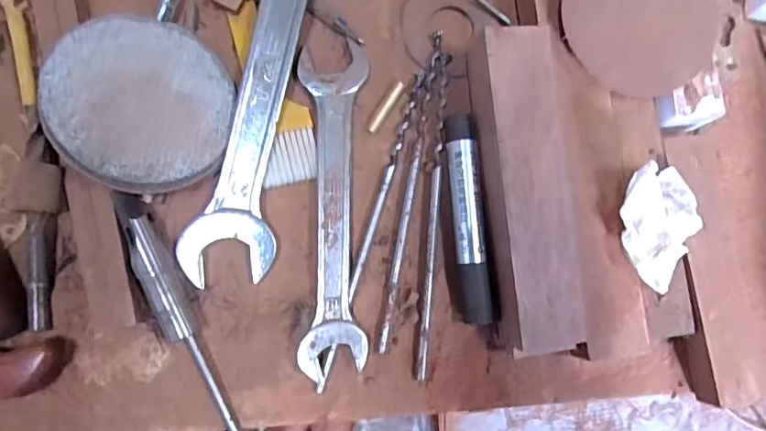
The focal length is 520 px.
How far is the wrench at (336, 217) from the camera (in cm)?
30.5
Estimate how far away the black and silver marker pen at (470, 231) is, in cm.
31.2
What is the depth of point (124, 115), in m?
0.28
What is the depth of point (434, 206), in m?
0.31
